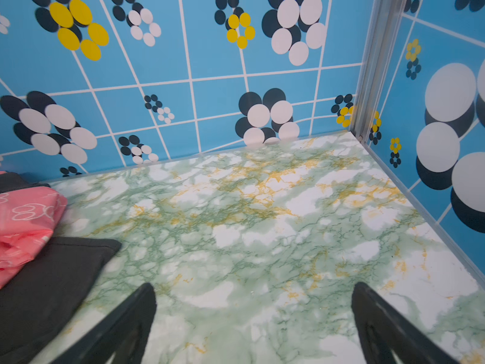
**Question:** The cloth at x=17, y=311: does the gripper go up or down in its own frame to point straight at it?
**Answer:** Down

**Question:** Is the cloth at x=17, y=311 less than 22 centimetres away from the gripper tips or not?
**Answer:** No

